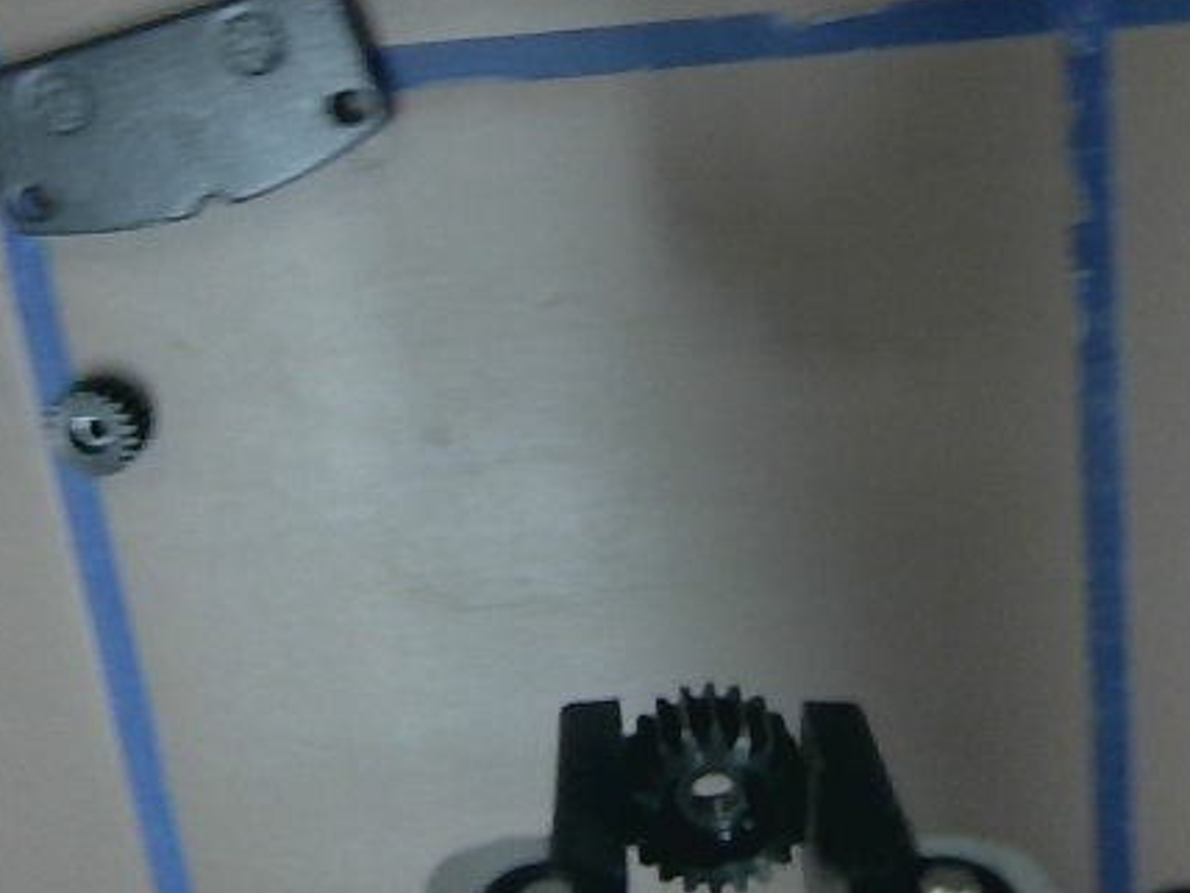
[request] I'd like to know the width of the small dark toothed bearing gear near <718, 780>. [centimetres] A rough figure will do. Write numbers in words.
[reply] two centimetres
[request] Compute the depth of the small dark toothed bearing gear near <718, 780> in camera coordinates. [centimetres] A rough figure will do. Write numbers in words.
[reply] fourteen centimetres
